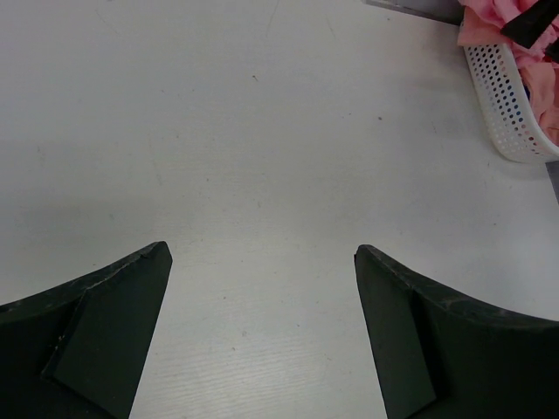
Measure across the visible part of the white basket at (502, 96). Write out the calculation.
Real size ≈ 23.4 cm
Opposite edges: (476, 45), (534, 163)
Size in pixels = √((534 − 476)² + (163 − 45)²) = 131 px
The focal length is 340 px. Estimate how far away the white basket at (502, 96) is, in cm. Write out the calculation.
Depth = focal length × real size ÷ size in pixels = 340 × 23.4 ÷ 131 = 60.7 cm
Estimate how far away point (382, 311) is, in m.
0.11
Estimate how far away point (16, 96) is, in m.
0.35
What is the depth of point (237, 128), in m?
0.44
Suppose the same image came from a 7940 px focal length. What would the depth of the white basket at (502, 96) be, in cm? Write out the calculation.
Depth = focal length × real size ÷ size in pixels = 7940 × 23.4 ÷ 131 = 1418.3 cm
